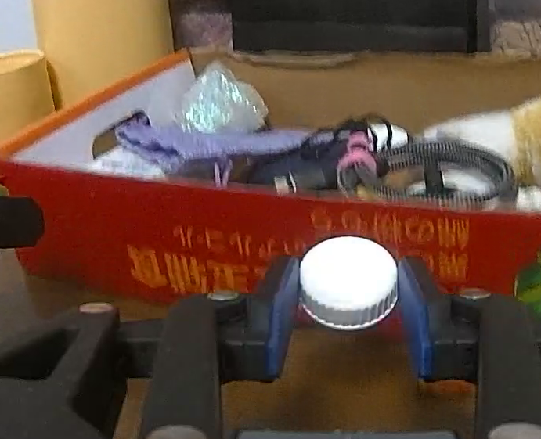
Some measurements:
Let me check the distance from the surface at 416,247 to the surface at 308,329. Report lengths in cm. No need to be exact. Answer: 7 cm
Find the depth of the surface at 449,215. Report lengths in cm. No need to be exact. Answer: 20 cm
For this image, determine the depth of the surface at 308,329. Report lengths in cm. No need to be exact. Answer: 25 cm
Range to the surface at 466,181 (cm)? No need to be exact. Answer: 29 cm
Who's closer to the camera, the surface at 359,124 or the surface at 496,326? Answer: the surface at 496,326
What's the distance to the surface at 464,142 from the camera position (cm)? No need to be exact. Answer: 31 cm
